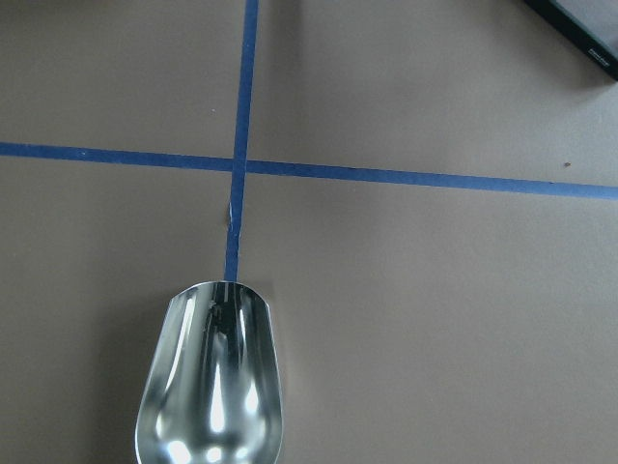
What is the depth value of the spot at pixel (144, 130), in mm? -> 345
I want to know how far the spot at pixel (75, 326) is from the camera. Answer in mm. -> 337
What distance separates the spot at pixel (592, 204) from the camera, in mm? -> 358
